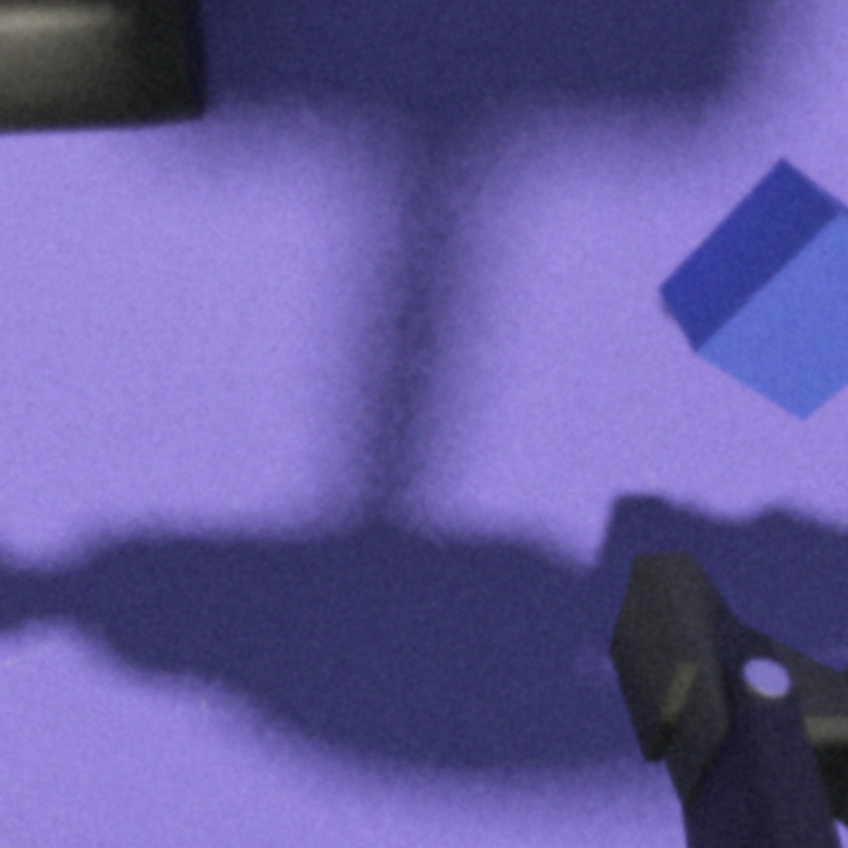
Input: So is the block seen at 796,292 closer to the fingertips, or the surface at 509,580?
Output: The surface at 509,580
Input: Estimate how far the surface at 728,521 sits to the left or right of the gripper tips. [centimetres] Don't use digits.
Output: Right by seven centimetres
